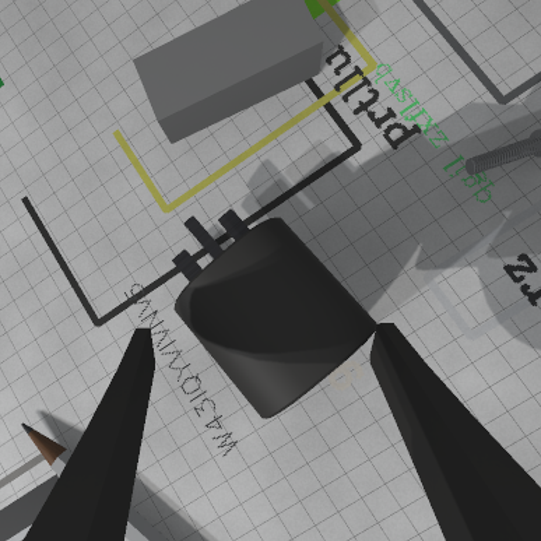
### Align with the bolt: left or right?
right

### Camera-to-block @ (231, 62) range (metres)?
0.140 meters

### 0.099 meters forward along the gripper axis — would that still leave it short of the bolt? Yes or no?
no

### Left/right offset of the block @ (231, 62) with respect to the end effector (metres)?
0.007 meters left

